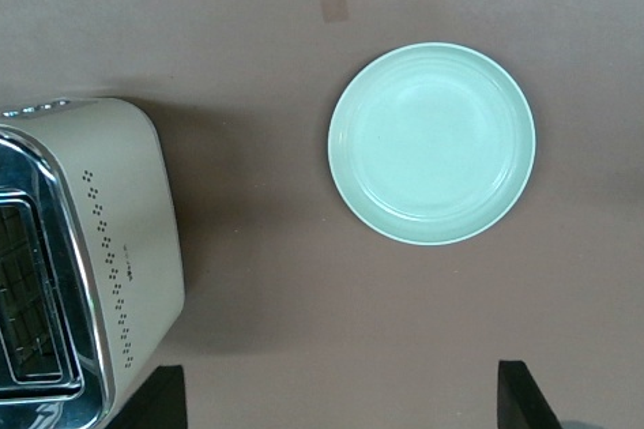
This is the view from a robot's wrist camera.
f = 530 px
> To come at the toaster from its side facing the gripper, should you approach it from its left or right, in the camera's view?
Right
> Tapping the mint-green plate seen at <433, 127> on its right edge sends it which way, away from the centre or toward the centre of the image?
Toward the centre
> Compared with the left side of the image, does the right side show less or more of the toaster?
Less
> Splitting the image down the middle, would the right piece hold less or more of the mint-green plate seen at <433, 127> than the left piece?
More
